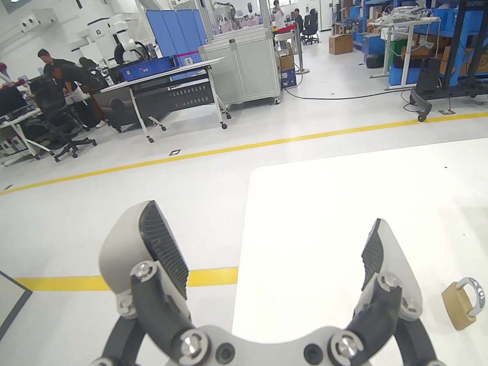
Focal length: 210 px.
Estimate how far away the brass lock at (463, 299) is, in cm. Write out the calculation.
True span: about 4.4 cm
Opposite edges: (455, 282), (475, 321)
Apparent span = sqrt((475 - 455)^2 + (321 - 282)^2) = 44 px
Depth = focal length * true span / apparent span = 210 * 4.4 / 44 = 21.0 cm
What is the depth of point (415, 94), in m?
2.036
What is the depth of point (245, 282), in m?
0.314
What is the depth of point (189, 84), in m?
2.604
